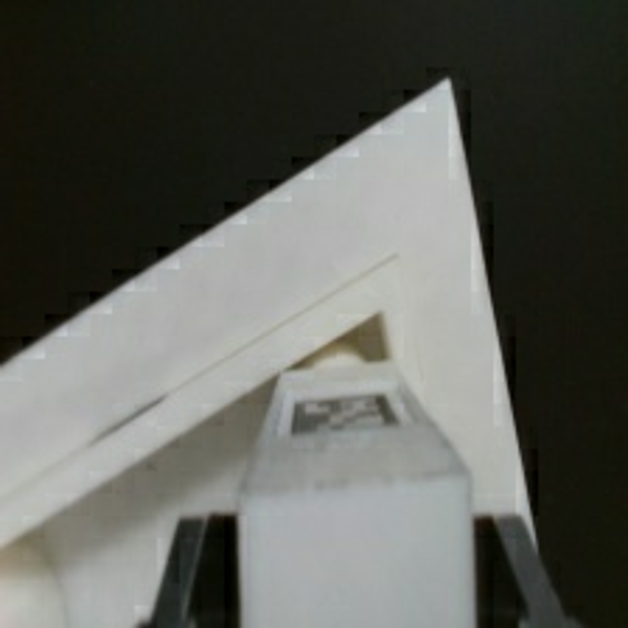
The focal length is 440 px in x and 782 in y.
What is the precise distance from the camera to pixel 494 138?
0.462ft

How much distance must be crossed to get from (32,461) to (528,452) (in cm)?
15.3

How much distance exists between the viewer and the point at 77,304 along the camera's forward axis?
0.512ft

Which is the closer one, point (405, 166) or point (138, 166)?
point (405, 166)

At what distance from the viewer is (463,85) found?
141 mm

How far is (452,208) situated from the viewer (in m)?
0.12

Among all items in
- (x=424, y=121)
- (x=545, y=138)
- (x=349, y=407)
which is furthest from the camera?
(x=545, y=138)

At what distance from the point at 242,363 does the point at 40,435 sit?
61 millimetres

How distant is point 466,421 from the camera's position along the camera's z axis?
11.9cm

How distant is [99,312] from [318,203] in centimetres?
6.4

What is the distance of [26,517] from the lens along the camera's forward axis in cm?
12.9

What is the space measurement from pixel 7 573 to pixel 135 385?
0.180 feet

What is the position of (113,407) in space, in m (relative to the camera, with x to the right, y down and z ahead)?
(-0.059, 0.016, 0.127)

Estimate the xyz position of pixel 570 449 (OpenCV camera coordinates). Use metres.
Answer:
(0.082, 0.026, 0.144)

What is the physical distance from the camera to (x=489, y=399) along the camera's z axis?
0.387 ft

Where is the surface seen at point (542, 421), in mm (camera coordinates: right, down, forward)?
(73, 21, 144)

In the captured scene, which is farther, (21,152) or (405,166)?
(21,152)

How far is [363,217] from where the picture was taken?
0.387 ft

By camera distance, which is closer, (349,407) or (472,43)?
(349,407)

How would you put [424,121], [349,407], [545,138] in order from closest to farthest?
1. [349,407]
2. [424,121]
3. [545,138]

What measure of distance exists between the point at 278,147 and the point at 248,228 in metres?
0.03

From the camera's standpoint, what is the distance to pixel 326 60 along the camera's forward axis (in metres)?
0.14

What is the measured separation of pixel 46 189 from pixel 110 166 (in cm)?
2.4
